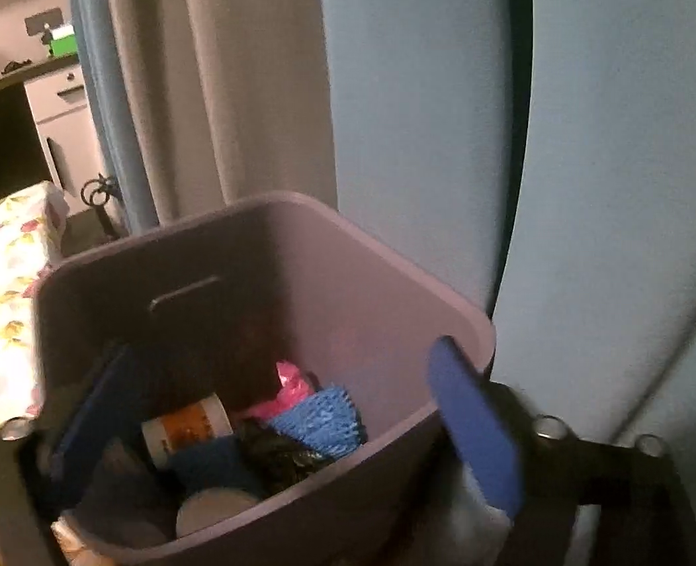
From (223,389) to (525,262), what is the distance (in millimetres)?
340

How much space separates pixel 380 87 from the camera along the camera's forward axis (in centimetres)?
20.7

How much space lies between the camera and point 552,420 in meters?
0.081

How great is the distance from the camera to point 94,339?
0.285 m

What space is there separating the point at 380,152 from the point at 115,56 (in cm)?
37.4

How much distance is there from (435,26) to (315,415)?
33.2 centimetres

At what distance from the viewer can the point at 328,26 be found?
21.0 cm

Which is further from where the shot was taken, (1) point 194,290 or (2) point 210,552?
(1) point 194,290

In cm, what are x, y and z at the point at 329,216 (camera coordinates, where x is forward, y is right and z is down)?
(31.1, -1.4, -5.1)

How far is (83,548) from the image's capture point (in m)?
0.142

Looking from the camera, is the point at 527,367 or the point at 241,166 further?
the point at 241,166

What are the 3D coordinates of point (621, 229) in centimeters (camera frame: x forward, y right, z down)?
(12.0, 9.8, -1.5)

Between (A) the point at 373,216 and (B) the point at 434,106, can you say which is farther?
(A) the point at 373,216

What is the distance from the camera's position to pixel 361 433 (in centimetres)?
37.7

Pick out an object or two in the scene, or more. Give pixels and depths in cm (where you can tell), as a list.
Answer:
- green box (65,42)
- lilac plastic trash bin (389,270): 27.0 cm

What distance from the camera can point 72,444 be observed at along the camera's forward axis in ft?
0.216

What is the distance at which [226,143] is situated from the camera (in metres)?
0.316

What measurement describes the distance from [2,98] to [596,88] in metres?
1.521
